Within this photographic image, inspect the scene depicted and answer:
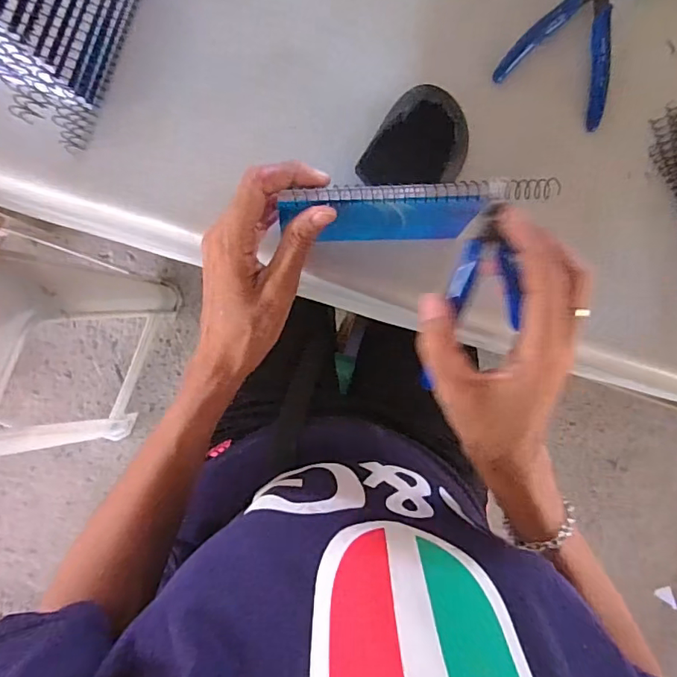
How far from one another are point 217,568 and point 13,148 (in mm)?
304

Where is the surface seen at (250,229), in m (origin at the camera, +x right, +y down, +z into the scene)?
(-0.050, -0.063, 0.291)

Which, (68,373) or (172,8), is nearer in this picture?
(172,8)

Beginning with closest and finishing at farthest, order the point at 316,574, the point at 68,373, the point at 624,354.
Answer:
the point at 316,574, the point at 624,354, the point at 68,373

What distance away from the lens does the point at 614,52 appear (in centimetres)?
39.1

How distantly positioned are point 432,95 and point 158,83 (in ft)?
0.647

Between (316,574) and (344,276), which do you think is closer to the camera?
(316,574)

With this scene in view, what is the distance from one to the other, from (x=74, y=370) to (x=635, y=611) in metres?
1.353

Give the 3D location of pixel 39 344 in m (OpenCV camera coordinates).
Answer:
(-0.630, 0.012, 1.094)

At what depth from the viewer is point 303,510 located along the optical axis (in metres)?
0.297

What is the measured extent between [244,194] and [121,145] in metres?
0.141

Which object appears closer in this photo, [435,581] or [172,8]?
[435,581]

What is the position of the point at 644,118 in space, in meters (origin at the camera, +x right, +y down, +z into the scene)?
(0.243, -0.174, 0.387)

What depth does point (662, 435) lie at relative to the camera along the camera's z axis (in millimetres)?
1175

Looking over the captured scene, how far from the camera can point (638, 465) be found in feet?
3.876

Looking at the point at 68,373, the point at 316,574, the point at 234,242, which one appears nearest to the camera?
the point at 316,574

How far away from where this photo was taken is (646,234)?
38.9cm

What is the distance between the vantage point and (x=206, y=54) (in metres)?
0.374

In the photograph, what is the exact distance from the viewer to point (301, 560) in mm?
255

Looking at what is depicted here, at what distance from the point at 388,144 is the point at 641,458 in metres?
1.158

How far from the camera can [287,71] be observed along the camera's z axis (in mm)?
382

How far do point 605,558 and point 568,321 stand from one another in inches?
43.62

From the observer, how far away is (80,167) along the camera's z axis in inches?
14.01
